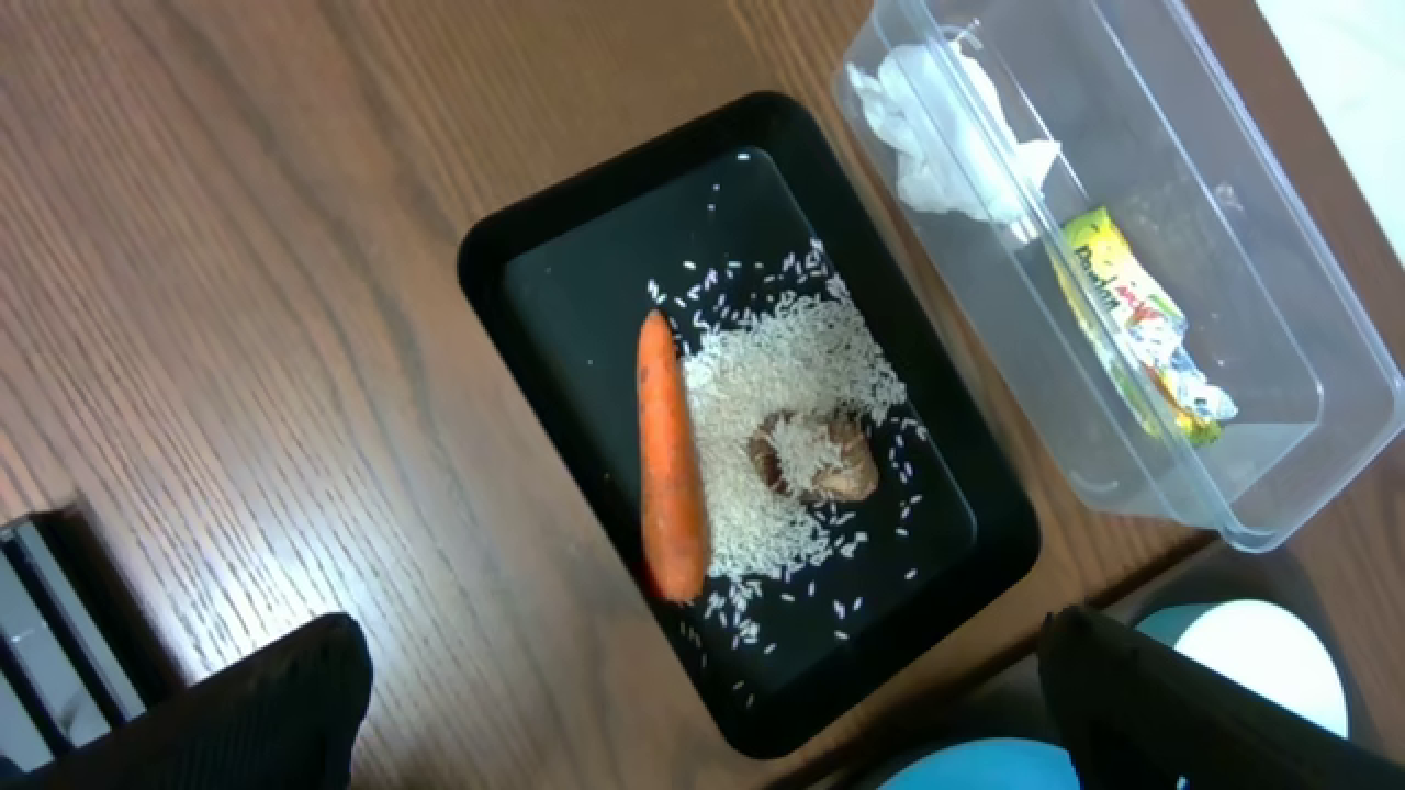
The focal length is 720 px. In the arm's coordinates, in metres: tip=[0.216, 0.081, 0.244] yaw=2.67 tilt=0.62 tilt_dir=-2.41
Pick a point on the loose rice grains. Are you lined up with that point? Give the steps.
Loose rice grains: pixel (767, 360)
Going straight down, the gripper lands at: (573, 526)
Error right in the image ≈ 0.096 m
Error up in the image ≈ 0.083 m
Image right, in the arm's axes = (cos(yaw), sin(yaw)) = (cos(2.67), sin(2.67)) = (-0.891, 0.454)
Image up, in the arm's axes = (-sin(yaw), cos(yaw)) = (-0.454, -0.891)
Move = error right · image right + error up · image up = 0.096 · (-0.891, 0.454) + 0.083 · (-0.454, -0.891) = (-0.123, -0.030) m
Goal = tip + move = (0.216, 0.081) + (-0.123, -0.030) = (0.093, 0.051) m
Length of the move = √((-0.123)² + (-0.030)²) = 0.127 m
Lined up (within 0.02 m)? 0.127 ≥ 0.02, so no
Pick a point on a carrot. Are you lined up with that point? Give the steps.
Carrot: pixel (668, 483)
Going straight down, the gripper lands at: (573, 526)
Error right in the image ≈ 0.041 m
Error up in the image ≈ 0.020 m
Image right, in the arm's axes = (cos(yaw), sin(yaw)) = (cos(2.67), sin(2.67)) = (-0.891, 0.454)
Image up, in the arm's axes = (-sin(yaw), cos(yaw)) = (-0.454, -0.891)
Move = error right · image right + error up · image up = 0.041 · (-0.891, 0.454) + 0.020 · (-0.454, -0.891) = (-0.046, 0.001) m
Goal = tip + move = (0.216, 0.081) + (-0.046, 0.001) = (0.170, 0.082) m
Length of the move = √((-0.046)² + 0.001²) = 0.046 m
Lined up (within 0.02 m)? 0.046 ≥ 0.02, so no
